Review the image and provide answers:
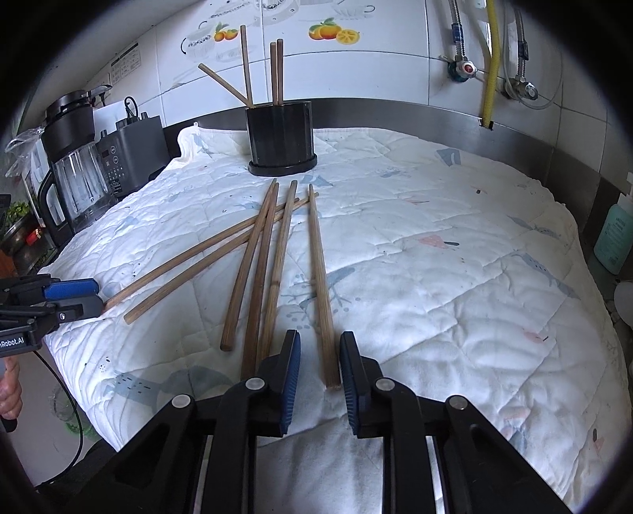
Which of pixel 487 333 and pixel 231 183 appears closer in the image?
pixel 487 333

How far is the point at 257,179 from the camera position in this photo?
0.34 meters

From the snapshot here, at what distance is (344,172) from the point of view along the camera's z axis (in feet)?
1.10

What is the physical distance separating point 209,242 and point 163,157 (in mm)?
452

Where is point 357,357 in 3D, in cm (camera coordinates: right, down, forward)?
(1.7, 3.6, 9.9)

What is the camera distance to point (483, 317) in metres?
0.13

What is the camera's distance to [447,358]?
111mm

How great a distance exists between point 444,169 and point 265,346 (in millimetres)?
393

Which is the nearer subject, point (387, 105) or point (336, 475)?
point (336, 475)

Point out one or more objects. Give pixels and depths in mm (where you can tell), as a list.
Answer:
- holder (281, 134): 304 mm
- blender (73, 166)

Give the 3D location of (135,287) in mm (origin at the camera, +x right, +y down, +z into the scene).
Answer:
(-156, 13, 165)

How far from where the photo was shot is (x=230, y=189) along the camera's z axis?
315 mm

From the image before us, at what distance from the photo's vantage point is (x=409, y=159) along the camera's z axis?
374 mm

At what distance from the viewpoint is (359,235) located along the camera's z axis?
0.20m

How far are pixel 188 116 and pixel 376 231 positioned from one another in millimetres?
597

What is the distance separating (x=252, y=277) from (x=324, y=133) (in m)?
0.38

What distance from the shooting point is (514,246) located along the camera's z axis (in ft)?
0.61

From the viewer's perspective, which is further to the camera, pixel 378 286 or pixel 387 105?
pixel 387 105
